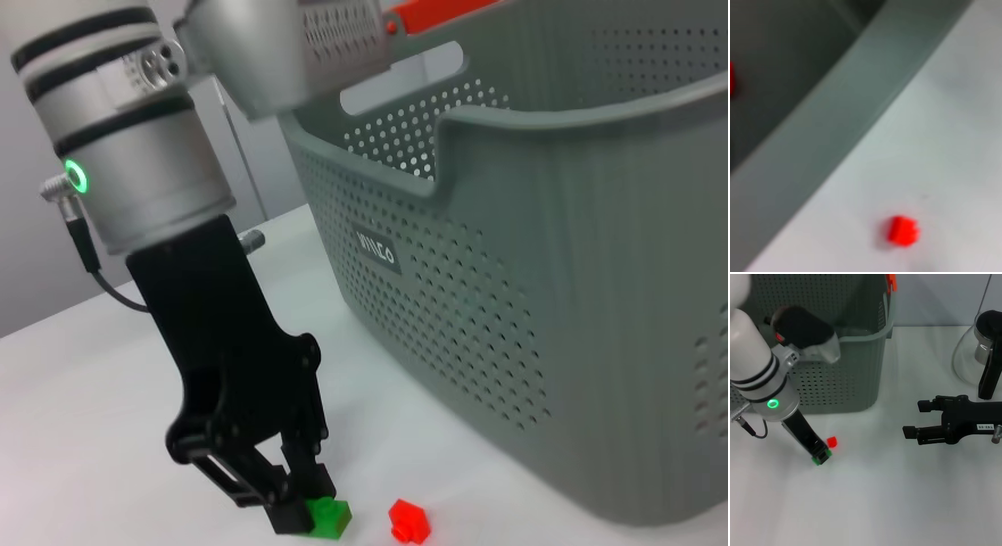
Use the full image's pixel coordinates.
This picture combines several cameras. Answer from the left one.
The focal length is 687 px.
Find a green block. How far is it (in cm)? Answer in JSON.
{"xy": [330, 515], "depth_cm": 33.7}
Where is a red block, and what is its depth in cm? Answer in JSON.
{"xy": [408, 521], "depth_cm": 32.8}
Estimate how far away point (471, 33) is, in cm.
54.1
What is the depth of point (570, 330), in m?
0.253
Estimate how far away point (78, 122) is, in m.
0.267
